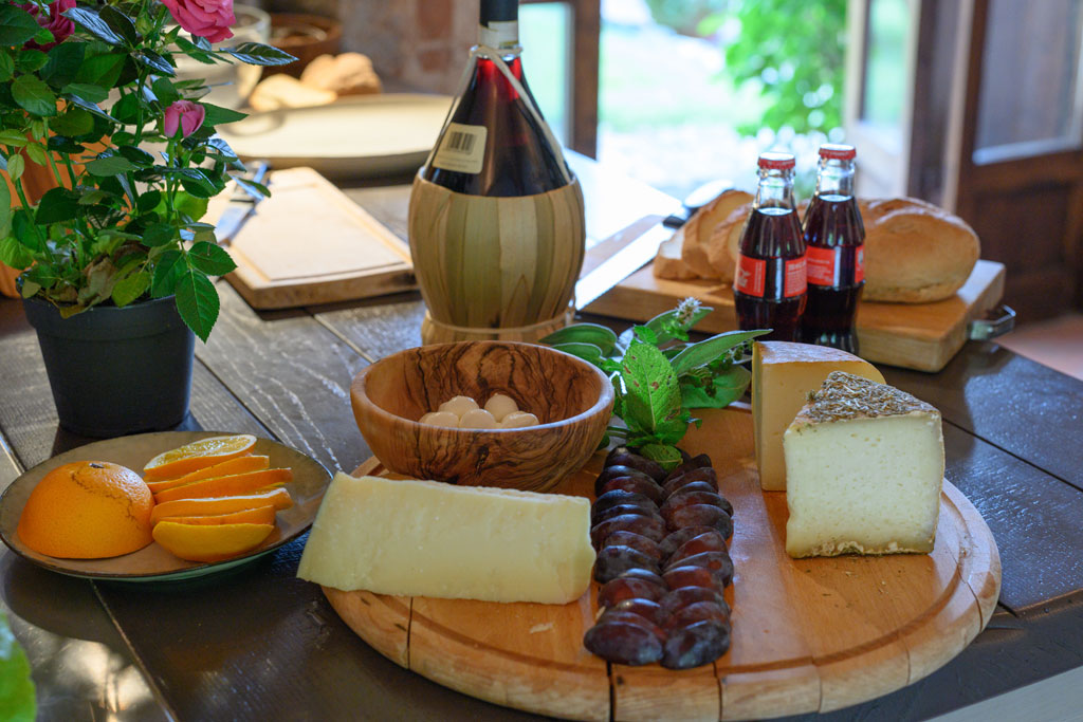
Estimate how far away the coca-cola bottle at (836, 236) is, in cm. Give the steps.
Edges: (836, 143), (831, 347)
Actual size ≈ 21.9 cm
Apparent size = √((836 - 831)² + (347 - 143)²) = 204 px
Focal length ≈ 1080 px
Depth = focal length × actual size / apparent size = 1080 × 21.9 / 204 = 115.9 cm
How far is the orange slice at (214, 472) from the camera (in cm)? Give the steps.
Edges: (146, 483), (269, 462)
Actual size ≈ 10.3 cm
Apparent size = √((269 - 146)² + (483 - 462)²) = 125 px
Depth = focal length × actual size / apparent size = 1080 × 10.3 / 125 = 89.0 cm
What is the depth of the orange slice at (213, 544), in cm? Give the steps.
Edges: (152, 530), (272, 533)
Actual size ≈ 8.8 cm
Apparent size = √((272 - 152)² + (533 - 530)²) = 120 px
Depth = focal length × actual size / apparent size = 1080 × 8.8 / 120 = 79.2 cm
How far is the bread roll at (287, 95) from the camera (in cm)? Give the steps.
Edges: (248, 104), (336, 94)
Actual size ≈ 19.0 cm
Apparent size = √((336 - 248)² + (104 - 94)²) = 89 px
Depth = focal length × actual size / apparent size = 1080 × 19.0 / 89 = 230.6 cm
